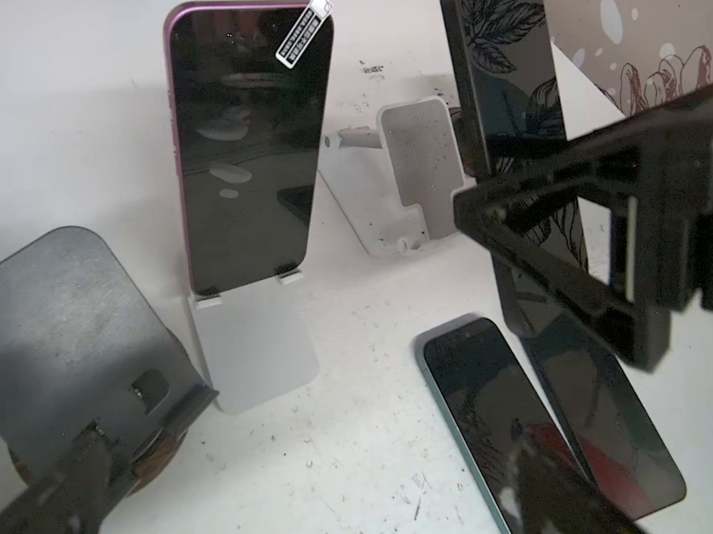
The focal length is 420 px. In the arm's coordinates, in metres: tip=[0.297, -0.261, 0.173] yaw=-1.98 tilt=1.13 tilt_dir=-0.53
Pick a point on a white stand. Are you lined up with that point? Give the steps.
White stand: pixel (257, 348)
Where the gripper would land if lowered straight down: (227, 514)
Offset right in the picture ~ 0.009 m
Offset up in the picture ~ 0.079 m
Picture right, in the arm's axes = (cos(yaw), sin(yaw)) = (cos(-1.98), sin(-1.98)) = (-0.398, -0.917)
Picture up, in the arm's axes = (-sin(yaw), cos(yaw)) = (0.917, -0.398)
Move = offset right * picture right + offset up * picture up = 0.009 * (-0.398, -0.917) + 0.079 * (0.917, -0.398) = (0.069, -0.040) m
New position = tip + move = (0.297, -0.261) + (0.069, -0.040) = (0.366, -0.301) m
Length of the move = sqrt(0.069**2 + (-0.040)**2) = 0.080 m
Lined up (within 0.02 m)? 0.080 >= 0.02, so no
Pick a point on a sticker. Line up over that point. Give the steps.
Sticker: pixel (319, 8)
Where the gripper would land if lowered straight down: (227, 514)
Offset right in the picture ~ 0.004 m
Offset up in the picture ~ 0.150 m
Picture right, in the arm's axes = (cos(yaw), sin(yaw)) = (cos(-1.98), sin(-1.98)) = (-0.398, -0.917)
Picture up, in the arm's axes = (-sin(yaw), cos(yaw)) = (0.917, -0.398)
Move = offset right * picture right + offset up * picture up = 0.004 * (-0.398, -0.917) + 0.150 * (0.917, -0.398) = (0.136, -0.063) m
New position = tip + move = (0.297, -0.261) + (0.136, -0.063) = (0.433, -0.324) m
Length of the move = sqrt(0.136**2 + (-0.063)**2) = 0.150 m
Lined up to begin with (within 0.02 m)? 0.150 >= 0.02, so no
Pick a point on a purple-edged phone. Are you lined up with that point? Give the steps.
Purple-edged phone: pixel (249, 106)
Where the gripper would land if lowered straight down: (227, 514)
Offset right in the picture ~ -0.019 m, after correcting for the viewing angle (in raw pixels, the point is right of the landing spot)
Offset up in the picture ~ 0.129 m
Picture right, in the arm's axes = (cos(yaw), sin(yaw)) = (cos(-1.98), sin(-1.98)) = (-0.398, -0.917)
Picture up, in the arm's axes = (-sin(yaw), cos(yaw)) = (0.917, -0.398)
Move = offset right * picture right + offset up * picture up = -0.019 * (-0.398, -0.917) + 0.129 * (0.917, -0.398) = (0.126, -0.034) m
New position = tip + move = (0.297, -0.261) + (0.126, -0.034) = (0.423, -0.295) m
Length of the move = sqrt(0.126**2 + (-0.034)**2) = 0.131 m
Lined up (within 0.02 m)? 0.131 >= 0.02, so no
